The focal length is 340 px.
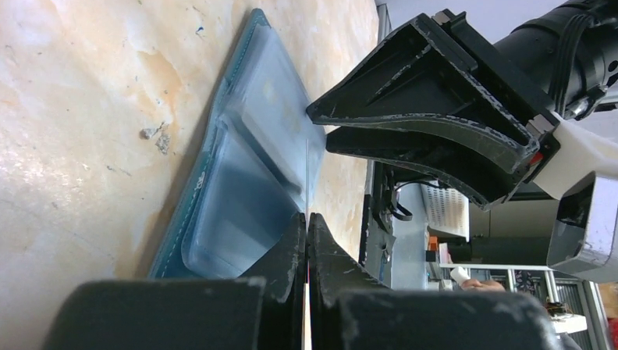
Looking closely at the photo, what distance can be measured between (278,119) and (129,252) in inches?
3.96

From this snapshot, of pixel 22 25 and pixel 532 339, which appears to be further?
pixel 22 25

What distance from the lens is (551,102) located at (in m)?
0.162

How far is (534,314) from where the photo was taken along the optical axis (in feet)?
0.102

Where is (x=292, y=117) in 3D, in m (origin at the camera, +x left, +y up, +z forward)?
(0.010, 0.033, 0.196)

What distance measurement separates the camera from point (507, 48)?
190 millimetres

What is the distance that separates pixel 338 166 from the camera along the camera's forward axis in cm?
31.2

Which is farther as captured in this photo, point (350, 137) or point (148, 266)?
point (350, 137)

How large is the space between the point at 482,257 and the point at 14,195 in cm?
454.9

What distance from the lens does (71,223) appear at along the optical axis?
0.095 m

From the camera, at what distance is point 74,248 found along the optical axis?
9.5cm

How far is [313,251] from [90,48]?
9.3cm

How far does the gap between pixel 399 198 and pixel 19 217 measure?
0.529 metres

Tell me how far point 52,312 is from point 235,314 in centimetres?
8.8

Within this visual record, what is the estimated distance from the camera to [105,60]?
0.108m

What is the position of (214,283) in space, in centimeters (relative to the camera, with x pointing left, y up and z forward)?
(0.9, -1.1, 3.3)

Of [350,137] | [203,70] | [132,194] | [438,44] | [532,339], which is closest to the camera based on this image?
[532,339]

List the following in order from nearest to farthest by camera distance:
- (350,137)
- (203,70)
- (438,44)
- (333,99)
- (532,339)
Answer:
1. (532,339)
2. (203,70)
3. (438,44)
4. (333,99)
5. (350,137)

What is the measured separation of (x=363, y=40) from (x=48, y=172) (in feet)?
1.374

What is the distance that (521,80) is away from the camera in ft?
0.551

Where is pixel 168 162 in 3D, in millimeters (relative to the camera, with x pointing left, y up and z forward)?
(54, 5, 129)

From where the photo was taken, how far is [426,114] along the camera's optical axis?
6.93 inches

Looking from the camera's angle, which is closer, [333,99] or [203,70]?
[203,70]
